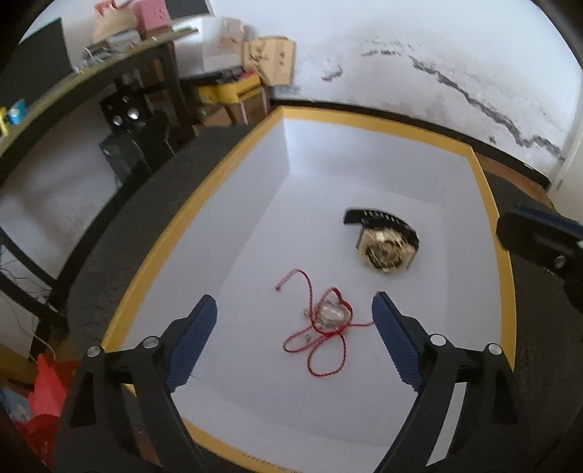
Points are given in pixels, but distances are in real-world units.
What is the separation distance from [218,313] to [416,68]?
5.200 feet

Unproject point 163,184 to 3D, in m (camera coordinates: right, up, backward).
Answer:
(-0.235, 0.094, -0.354)

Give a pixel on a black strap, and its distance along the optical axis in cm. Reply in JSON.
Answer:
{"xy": [388, 220], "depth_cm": 23.2}

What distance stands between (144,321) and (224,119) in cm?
115.3

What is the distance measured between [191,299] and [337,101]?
158.6 cm

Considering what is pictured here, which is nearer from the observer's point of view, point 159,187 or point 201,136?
point 159,187

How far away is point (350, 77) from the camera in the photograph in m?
1.165

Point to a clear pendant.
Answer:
(325, 320)

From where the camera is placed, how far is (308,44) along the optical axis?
3.452 feet

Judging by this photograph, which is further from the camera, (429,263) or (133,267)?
(133,267)

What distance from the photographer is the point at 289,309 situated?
209mm

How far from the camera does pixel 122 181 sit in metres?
0.921

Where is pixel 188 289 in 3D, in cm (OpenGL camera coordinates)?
(-8.8, -4.6, -17.3)

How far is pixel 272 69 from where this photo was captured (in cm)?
112.1

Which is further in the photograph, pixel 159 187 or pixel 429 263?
pixel 159 187

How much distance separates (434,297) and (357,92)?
1.494 metres

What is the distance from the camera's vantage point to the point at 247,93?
104.5 centimetres

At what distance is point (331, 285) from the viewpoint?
221 mm

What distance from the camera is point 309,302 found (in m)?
0.212
